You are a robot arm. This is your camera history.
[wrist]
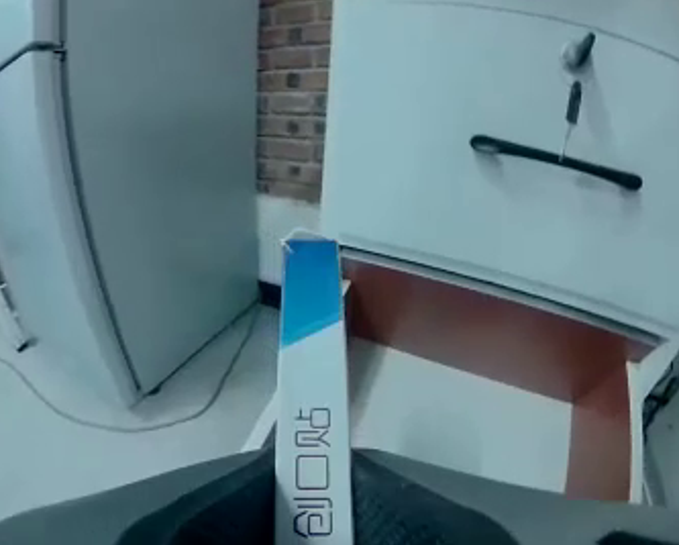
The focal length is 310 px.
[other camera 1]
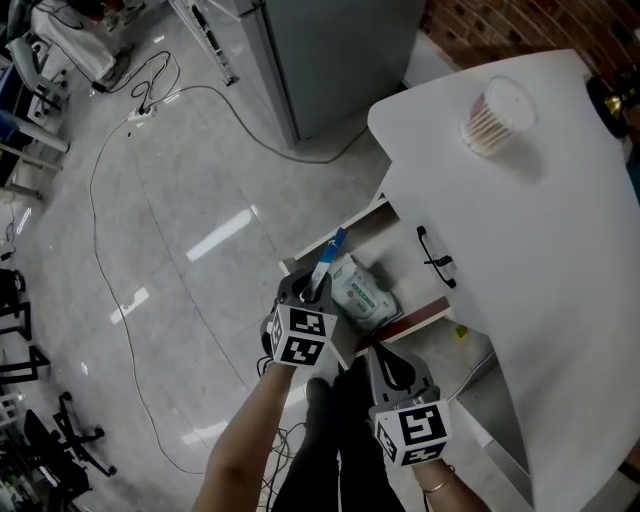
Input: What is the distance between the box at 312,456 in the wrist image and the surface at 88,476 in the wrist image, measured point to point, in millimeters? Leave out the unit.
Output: 711
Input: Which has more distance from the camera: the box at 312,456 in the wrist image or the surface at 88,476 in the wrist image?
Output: surface at 88,476 in the wrist image
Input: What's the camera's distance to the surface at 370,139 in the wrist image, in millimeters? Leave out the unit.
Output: 238
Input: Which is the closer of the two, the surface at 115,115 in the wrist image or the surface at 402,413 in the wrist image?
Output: surface at 402,413 in the wrist image
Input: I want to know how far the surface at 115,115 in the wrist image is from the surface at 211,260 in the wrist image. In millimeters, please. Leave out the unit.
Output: 419
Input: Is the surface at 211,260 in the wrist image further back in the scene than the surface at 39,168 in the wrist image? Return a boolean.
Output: True
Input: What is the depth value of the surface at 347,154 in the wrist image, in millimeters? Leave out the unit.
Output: 249
